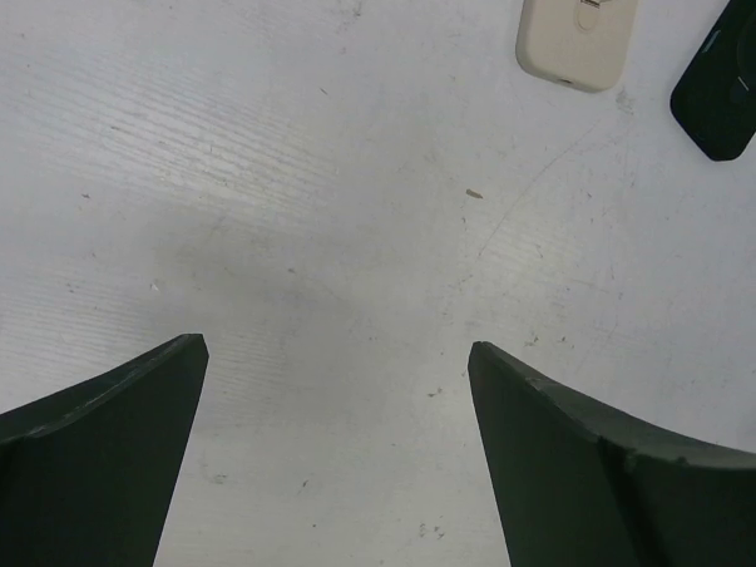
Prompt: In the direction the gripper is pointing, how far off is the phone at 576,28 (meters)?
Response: Roughly 0.234 m.

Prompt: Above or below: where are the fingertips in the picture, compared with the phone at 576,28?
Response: Below.

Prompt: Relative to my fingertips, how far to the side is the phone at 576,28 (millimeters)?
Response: 138 mm to the right.

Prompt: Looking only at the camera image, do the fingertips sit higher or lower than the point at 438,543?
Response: Higher.

